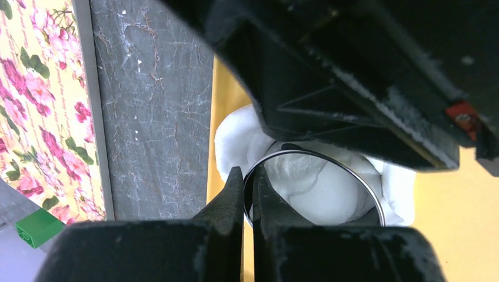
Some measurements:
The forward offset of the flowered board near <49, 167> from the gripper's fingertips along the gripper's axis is 9 cm.
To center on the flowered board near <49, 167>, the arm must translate left.
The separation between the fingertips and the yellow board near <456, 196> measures 11 cm.
